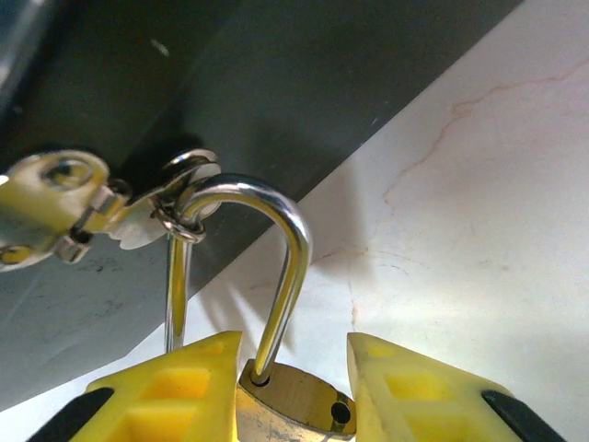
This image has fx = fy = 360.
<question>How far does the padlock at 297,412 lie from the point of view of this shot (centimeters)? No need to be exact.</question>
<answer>approx. 9 centimeters</answer>
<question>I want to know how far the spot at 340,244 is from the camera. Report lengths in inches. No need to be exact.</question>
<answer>approx. 4 inches</answer>
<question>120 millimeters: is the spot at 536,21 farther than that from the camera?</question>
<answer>no</answer>
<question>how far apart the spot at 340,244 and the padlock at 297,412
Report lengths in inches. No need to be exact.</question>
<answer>approx. 2 inches</answer>
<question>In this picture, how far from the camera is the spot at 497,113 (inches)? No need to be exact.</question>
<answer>approx. 3 inches</answer>
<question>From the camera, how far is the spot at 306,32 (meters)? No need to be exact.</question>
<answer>approx. 0.06 meters</answer>
